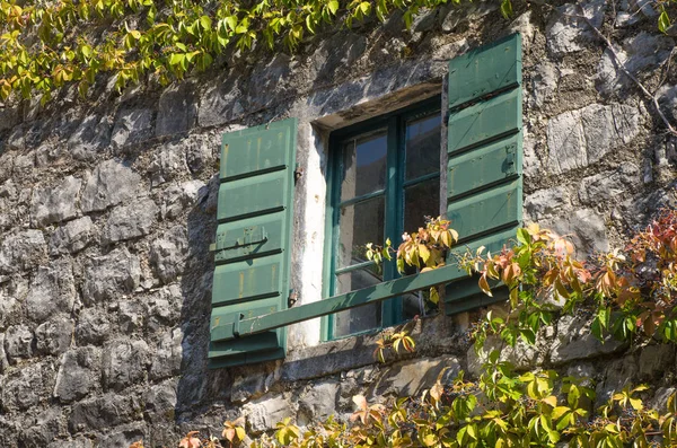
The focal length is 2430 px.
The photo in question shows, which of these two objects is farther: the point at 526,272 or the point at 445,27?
the point at 445,27

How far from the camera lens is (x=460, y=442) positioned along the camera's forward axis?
8.13 m

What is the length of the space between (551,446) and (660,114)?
137 centimetres

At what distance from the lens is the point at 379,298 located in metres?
8.86

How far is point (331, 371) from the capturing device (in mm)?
9206

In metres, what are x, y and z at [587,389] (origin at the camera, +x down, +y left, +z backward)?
(0.54, -0.81, -7.96)

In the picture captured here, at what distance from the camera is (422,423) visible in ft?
27.8

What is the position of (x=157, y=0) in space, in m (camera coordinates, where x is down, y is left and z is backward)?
(-1.06, 0.86, -11.53)

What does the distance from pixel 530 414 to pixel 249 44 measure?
10.3 feet

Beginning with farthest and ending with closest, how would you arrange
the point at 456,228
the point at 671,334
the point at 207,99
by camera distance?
the point at 207,99 → the point at 456,228 → the point at 671,334

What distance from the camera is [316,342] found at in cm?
959

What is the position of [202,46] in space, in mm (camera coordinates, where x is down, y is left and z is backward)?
(-795, 610, -10897)

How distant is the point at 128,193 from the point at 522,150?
2.49 m

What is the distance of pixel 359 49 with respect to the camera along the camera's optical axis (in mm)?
10186

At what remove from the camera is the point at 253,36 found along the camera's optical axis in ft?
34.8

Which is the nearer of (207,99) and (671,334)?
(671,334)

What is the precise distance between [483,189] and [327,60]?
157 centimetres

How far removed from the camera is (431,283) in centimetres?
870

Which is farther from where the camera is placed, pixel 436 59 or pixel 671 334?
pixel 436 59

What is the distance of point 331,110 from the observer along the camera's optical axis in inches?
399

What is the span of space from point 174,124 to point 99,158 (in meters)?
0.49

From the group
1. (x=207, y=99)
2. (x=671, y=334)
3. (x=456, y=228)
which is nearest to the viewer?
(x=671, y=334)

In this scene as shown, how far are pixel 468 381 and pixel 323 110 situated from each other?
2035 mm
